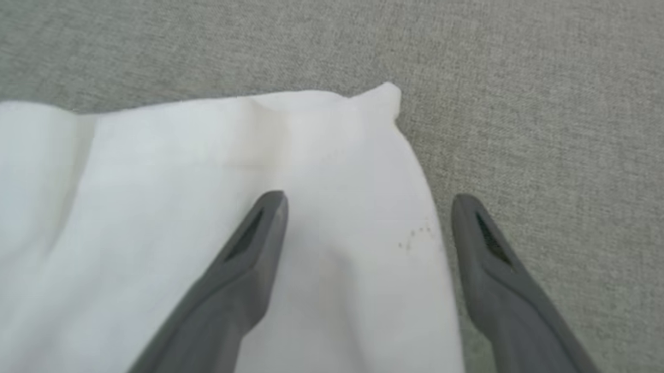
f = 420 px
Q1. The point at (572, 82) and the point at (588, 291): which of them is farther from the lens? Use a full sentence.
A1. Comparing the point at (572, 82) with the point at (588, 291), the object at greater depth is the point at (572, 82).

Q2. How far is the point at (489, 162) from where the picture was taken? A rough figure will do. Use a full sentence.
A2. In this image, the depth of the point at (489, 162) is roughly 15 cm.

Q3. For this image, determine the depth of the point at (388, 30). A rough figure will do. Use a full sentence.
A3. Measured from the camera, the point at (388, 30) is 17 cm away.

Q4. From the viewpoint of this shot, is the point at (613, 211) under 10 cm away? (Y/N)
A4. N

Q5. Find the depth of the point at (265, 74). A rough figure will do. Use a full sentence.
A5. From the viewpoint of this photo, the point at (265, 74) is 16 cm away.

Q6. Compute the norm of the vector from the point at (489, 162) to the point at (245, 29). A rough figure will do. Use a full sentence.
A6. From the point at (489, 162) to the point at (245, 29) it is 11 cm.

